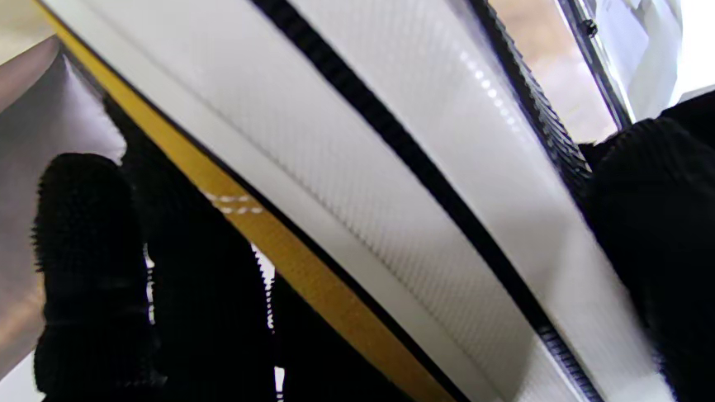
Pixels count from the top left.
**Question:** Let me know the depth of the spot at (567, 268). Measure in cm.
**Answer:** ~6.9 centimeters

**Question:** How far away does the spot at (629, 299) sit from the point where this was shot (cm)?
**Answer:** ~7.3 centimeters

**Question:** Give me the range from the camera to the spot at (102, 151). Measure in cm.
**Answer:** ~47.4 centimeters

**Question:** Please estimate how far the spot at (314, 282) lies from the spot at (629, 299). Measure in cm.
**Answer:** ~4.8 centimeters

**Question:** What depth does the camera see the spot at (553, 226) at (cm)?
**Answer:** ~6.7 centimeters

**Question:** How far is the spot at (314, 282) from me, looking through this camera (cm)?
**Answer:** ~6.7 centimeters

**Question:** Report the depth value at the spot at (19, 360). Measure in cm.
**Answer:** ~41.0 centimeters

